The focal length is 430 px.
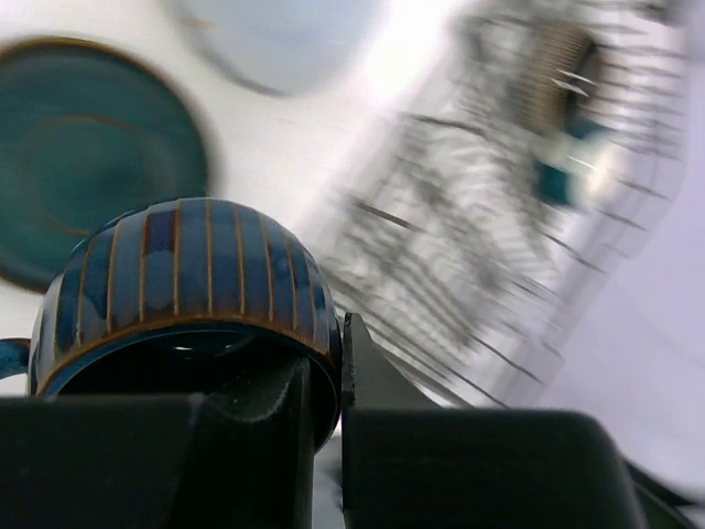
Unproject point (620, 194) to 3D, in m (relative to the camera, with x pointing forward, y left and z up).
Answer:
(0.739, -0.467, 0.126)

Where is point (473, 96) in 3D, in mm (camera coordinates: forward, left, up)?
(418, -119, 166)

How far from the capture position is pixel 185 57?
0.818ft

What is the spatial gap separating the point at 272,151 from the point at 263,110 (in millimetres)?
29

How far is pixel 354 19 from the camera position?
0.307 m

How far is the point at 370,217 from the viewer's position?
0.394 meters

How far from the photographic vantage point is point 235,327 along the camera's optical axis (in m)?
0.096

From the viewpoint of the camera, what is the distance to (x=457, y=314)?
56.4 cm

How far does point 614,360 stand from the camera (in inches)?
27.42

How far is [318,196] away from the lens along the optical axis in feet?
1.152

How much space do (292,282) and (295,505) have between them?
0.176 ft

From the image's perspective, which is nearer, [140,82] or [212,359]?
[212,359]

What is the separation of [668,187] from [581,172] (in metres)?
0.320

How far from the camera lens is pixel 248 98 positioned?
0.927 ft

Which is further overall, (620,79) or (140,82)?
(620,79)

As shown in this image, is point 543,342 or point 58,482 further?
point 543,342

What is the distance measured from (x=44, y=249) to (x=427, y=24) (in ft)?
1.051

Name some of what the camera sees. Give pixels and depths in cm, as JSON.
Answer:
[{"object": "dark blue striped cup", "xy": [183, 287], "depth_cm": 9.5}, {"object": "pale blue plate", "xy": [275, 39], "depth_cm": 27.8}, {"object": "dark teal plate", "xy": [88, 154], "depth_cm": 23.4}]
